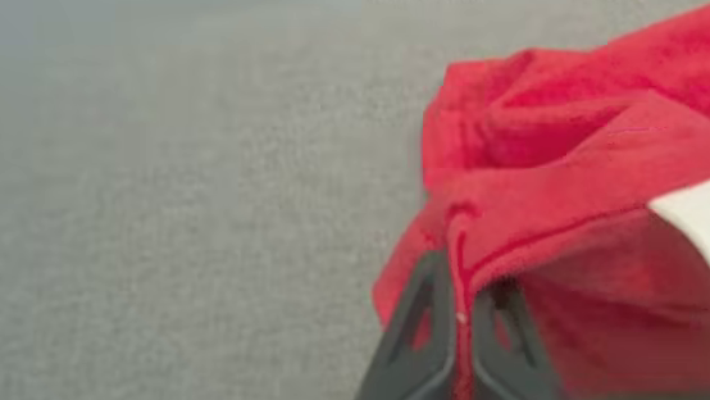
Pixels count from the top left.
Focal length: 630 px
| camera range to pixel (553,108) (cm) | 19.5 |
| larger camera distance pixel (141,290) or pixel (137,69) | pixel (137,69) |
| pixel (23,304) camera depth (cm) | 21.3 |
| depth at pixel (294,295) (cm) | 19.4 |
